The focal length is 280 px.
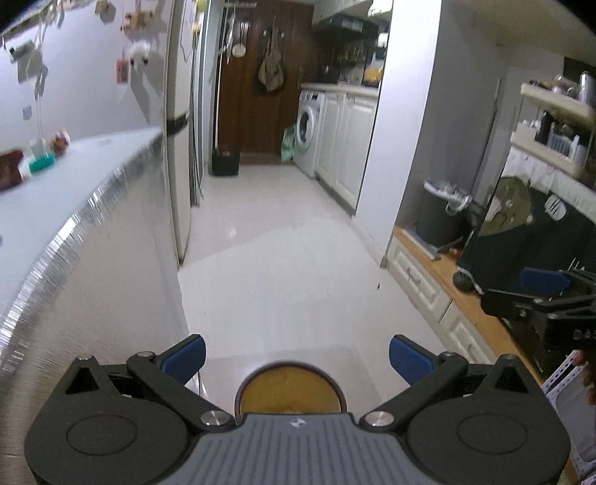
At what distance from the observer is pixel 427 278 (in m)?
1.142

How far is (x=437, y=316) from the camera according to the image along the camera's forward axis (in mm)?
1100

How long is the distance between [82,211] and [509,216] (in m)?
1.125

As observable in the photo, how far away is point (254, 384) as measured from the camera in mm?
631

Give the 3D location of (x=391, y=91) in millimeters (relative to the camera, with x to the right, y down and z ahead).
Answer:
(484, -949, 1181)

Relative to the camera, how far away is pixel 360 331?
1.109 metres

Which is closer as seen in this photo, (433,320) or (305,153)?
(433,320)

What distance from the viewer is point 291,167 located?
9.056 feet

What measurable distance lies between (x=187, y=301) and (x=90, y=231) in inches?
39.87

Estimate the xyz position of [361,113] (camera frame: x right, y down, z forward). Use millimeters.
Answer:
(393, -1007, 1528)

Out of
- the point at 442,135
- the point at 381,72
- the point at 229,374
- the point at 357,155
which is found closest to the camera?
the point at 229,374

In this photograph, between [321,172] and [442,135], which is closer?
[442,135]

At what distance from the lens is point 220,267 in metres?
1.328

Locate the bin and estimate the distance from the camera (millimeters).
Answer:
(289, 386), 694 millimeters

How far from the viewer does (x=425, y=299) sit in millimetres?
1174

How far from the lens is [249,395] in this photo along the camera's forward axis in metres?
0.630

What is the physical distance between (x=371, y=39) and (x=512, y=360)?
2.887m

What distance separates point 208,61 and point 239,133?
923mm
